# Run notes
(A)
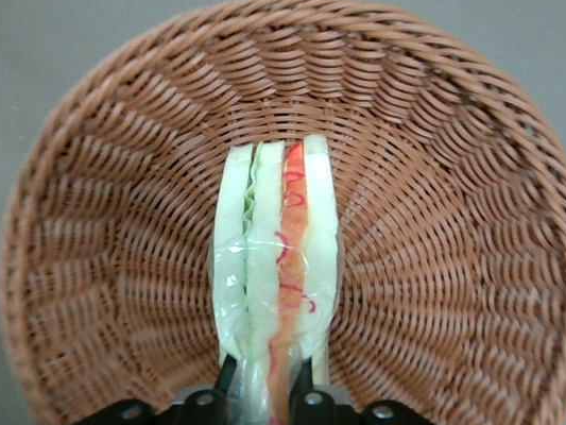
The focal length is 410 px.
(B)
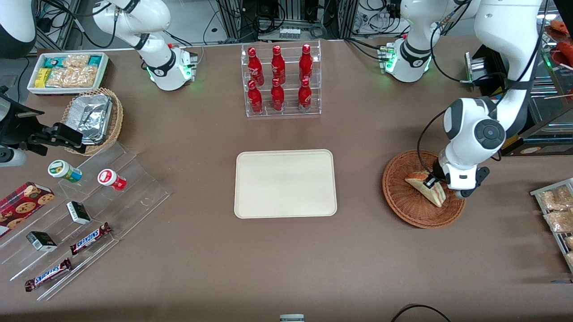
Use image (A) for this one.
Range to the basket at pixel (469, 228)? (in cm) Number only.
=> 22.9
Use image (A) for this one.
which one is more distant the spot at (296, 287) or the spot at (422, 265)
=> spot at (422, 265)
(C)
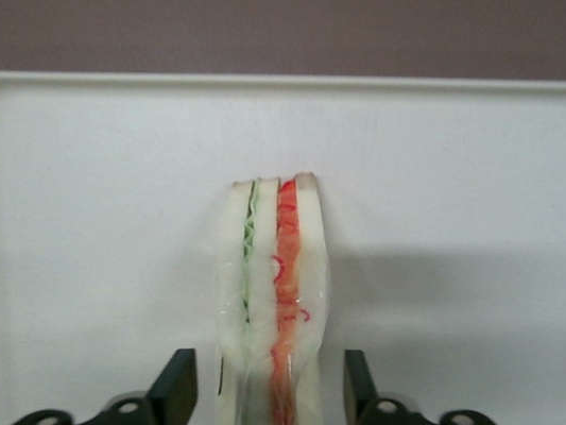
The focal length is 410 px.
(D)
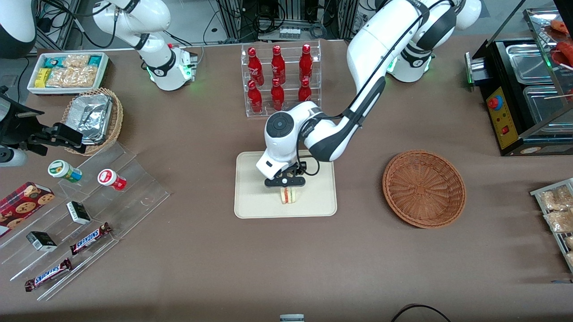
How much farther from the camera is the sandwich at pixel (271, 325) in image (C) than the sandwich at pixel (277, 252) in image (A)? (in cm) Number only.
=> 2.9
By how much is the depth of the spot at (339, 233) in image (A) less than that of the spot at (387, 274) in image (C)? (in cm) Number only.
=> 7.7
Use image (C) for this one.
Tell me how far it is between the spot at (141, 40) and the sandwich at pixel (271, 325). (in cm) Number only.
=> 17.1
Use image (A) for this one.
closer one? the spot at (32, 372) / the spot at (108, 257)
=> spot at (32, 372)
